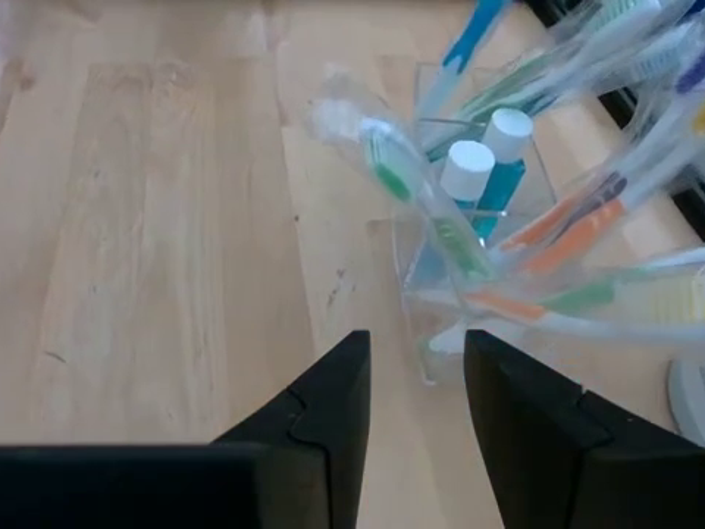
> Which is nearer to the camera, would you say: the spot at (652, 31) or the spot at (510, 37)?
The spot at (652, 31)
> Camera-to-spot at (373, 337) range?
0.270 metres
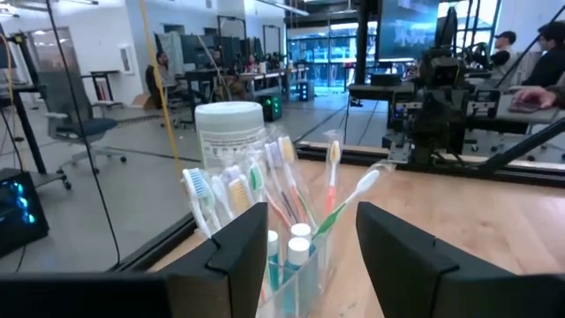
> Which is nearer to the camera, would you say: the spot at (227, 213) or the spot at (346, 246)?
The spot at (227, 213)
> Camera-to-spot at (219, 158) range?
0.428 metres
